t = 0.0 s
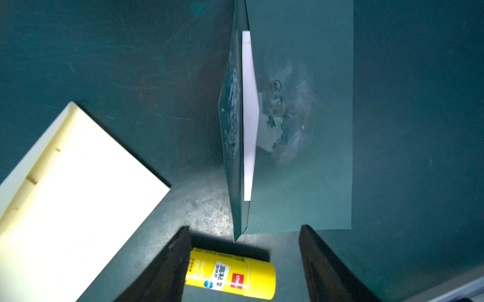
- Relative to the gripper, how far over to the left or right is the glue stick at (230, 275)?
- left by 15 mm
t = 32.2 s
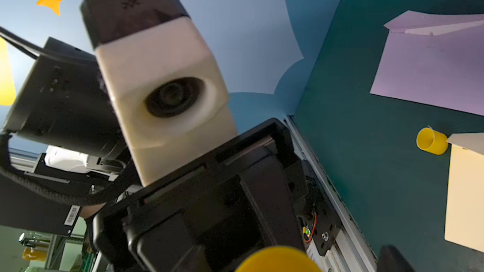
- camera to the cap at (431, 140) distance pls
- 360 mm
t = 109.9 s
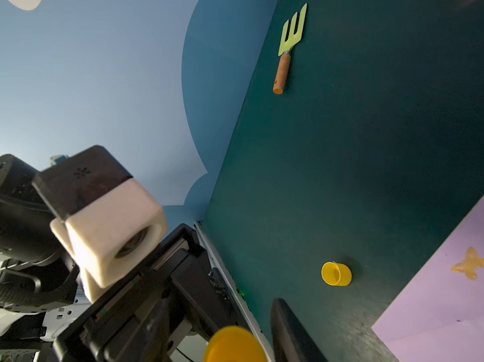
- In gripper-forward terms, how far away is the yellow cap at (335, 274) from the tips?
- 147 mm
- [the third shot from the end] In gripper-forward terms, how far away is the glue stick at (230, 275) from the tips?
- 24 mm
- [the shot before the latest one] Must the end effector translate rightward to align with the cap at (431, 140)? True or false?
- true
